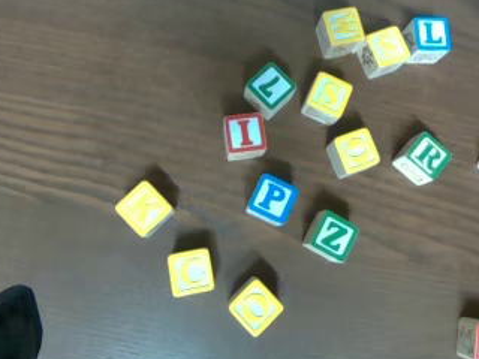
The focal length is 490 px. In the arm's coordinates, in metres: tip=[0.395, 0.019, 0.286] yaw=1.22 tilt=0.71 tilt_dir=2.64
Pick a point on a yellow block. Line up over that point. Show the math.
Yellow block: pixel (142, 208)
Where the gripper would land: (218, 275)
Gap right in the picture ≈ -0.057 m
Gap up in the picture ≈ 0.048 m
Picture right, in the arm's axes = (cos(yaw), sin(yaw)) = (cos(1.22), sin(1.22)) = (0.344, 0.939)
Picture up, in the arm's axes = (-sin(yaw), cos(yaw)) = (-0.939, 0.344)
Move = gap right × picture right + gap up × picture up = -0.057 × (0.344, 0.939) + 0.048 × (-0.939, 0.344) = (-0.065, -0.037) m
Goal = tip + move = (0.395, 0.019) + (-0.065, -0.037) = (0.330, -0.018) m
Distance to move = √((-0.065)² + (-0.037)²) = 0.075 m
Lined up before the move (within 0.02 m)? 0.075 ≥ 0.02, so no
